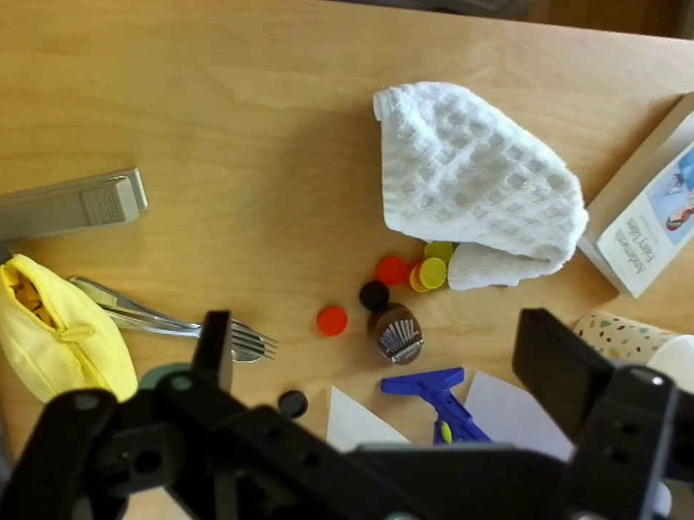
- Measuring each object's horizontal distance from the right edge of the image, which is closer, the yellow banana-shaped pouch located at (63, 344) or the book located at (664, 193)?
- the book
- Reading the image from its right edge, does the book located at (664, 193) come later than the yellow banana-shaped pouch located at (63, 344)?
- no
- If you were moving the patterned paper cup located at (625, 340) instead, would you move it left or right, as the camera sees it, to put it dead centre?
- left
